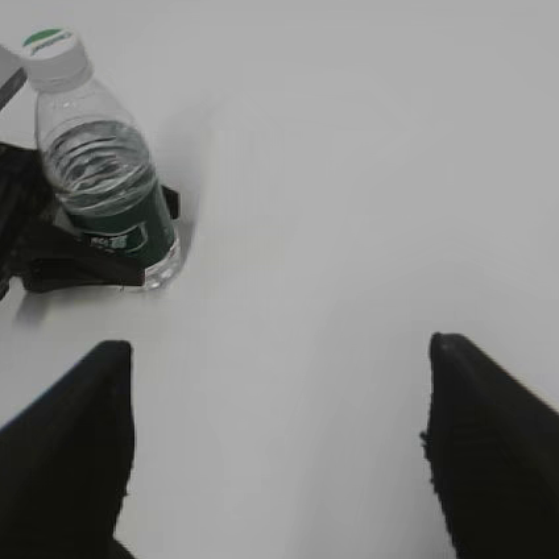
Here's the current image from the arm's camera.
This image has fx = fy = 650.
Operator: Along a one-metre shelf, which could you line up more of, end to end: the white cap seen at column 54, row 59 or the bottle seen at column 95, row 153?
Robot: the white cap
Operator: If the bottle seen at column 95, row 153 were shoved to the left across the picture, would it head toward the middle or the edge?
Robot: the edge
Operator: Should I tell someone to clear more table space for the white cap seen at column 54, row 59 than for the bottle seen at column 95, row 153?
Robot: no
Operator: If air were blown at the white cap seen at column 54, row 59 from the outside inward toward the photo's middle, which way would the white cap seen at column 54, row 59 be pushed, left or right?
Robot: right
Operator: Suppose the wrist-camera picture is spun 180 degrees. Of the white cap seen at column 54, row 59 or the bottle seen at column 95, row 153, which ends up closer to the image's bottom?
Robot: the white cap
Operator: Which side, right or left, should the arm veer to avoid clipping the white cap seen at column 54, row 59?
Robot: right
